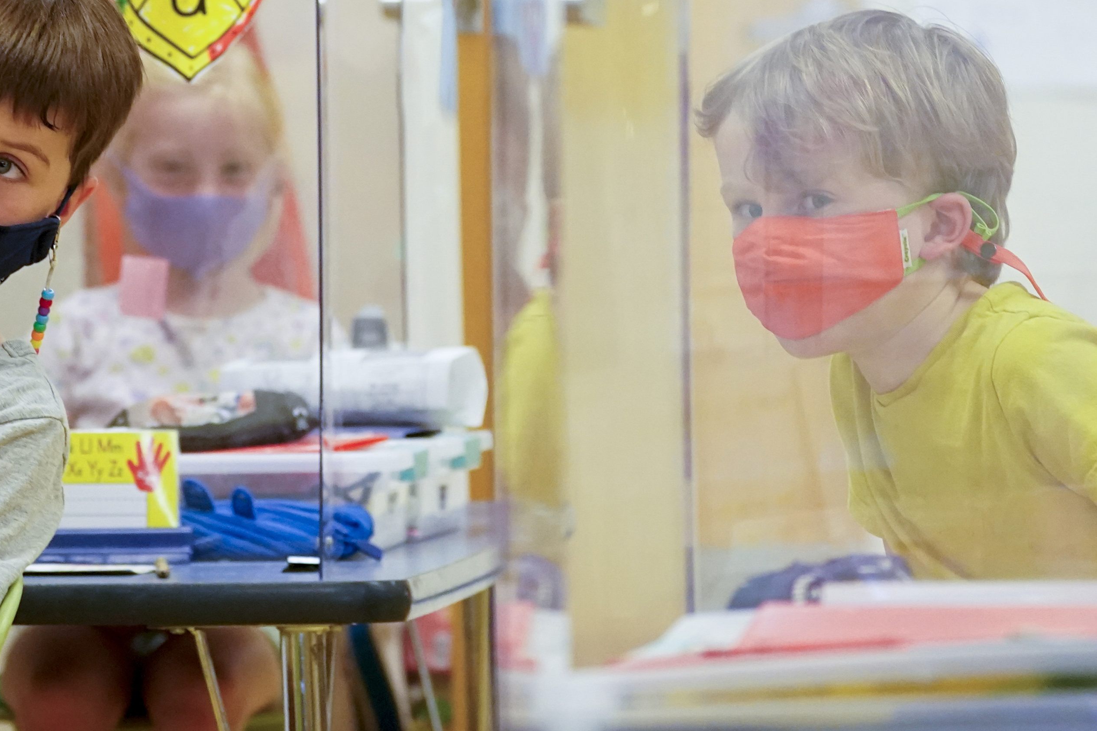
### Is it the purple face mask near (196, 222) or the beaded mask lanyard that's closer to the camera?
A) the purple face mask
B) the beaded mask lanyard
B) the beaded mask lanyard

